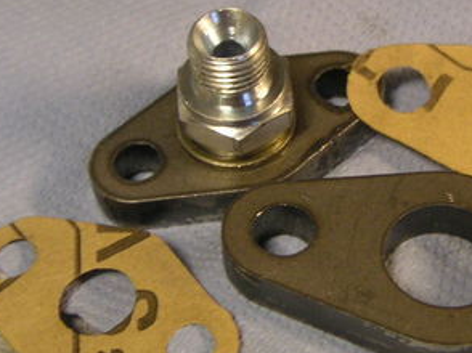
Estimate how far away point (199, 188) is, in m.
0.196
